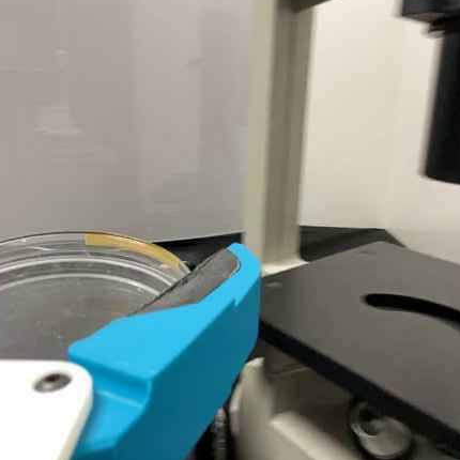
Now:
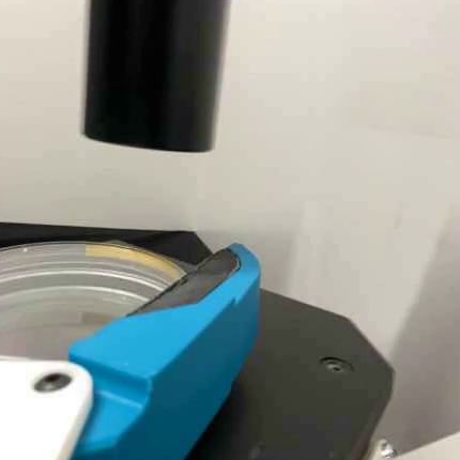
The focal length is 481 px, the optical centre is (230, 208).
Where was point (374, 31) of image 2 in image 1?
out of view
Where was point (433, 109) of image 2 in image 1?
out of view
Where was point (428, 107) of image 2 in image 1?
out of view
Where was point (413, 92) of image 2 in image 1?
out of view
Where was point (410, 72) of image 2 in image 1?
out of view
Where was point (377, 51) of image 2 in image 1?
out of view
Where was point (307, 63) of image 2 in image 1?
out of view
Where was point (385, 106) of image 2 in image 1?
out of view
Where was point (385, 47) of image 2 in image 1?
out of view
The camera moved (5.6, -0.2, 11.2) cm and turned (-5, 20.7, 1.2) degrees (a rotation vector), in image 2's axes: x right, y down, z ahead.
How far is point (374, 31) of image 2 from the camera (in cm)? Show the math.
Match in image 1: out of view, so can't triangulate
Depth ≈ 40.2 cm
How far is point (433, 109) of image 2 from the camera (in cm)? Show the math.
Match in image 1: out of view, so can't triangulate
Depth ≈ 34.1 cm
